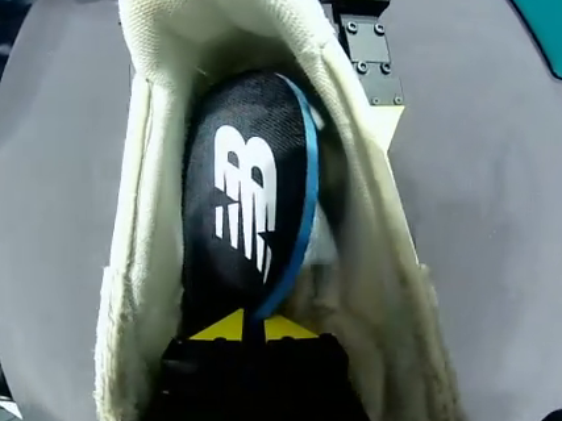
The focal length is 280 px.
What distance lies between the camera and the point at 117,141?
0.533ft

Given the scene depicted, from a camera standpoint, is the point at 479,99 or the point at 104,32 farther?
the point at 104,32

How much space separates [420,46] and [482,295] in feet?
0.56

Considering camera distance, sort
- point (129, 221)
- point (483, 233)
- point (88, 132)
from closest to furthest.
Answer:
point (129, 221)
point (483, 233)
point (88, 132)

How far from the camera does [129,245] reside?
0.07 meters

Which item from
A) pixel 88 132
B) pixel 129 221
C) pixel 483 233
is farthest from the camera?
pixel 88 132

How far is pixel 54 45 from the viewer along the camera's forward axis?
186mm

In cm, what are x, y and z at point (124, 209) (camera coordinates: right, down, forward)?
(-4.2, 0.0, 6.6)

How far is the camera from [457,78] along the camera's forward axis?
0.493ft

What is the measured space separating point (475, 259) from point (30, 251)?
0.33m

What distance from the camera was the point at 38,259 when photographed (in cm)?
15.9

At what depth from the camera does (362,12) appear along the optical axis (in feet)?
0.34

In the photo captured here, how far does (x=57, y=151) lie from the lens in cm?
16.7

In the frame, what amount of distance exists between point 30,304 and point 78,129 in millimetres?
156

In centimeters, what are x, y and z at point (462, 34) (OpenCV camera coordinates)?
(14.9, -13.6, 15.3)

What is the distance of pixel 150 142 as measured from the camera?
0.231 ft

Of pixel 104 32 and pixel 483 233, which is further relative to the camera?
pixel 104 32

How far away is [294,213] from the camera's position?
8.9 centimetres

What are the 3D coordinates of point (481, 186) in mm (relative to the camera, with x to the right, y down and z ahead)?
(127, -15, 143)

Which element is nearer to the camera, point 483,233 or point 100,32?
point 483,233

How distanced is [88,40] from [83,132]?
0.353ft

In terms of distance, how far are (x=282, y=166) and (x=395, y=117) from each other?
6.0 cm

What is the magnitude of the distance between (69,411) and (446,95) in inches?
15.26
